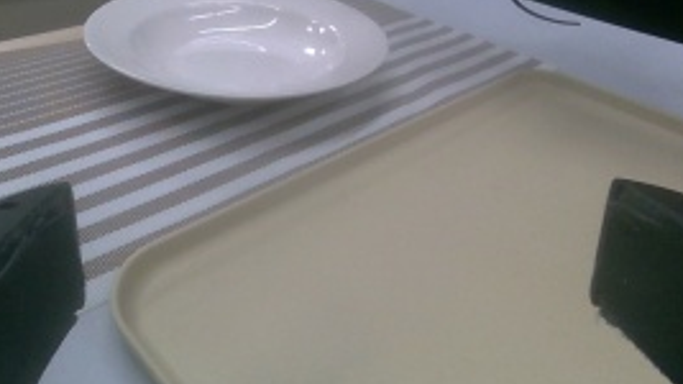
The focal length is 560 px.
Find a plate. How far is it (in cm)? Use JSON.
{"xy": [211, 39], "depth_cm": 44.3}
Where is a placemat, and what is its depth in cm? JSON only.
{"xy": [16, 121], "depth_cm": 33.8}
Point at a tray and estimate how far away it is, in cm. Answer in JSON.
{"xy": [369, 336], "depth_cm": 22.3}
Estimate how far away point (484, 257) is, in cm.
26.6
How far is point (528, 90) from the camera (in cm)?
42.0
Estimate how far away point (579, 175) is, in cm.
33.2
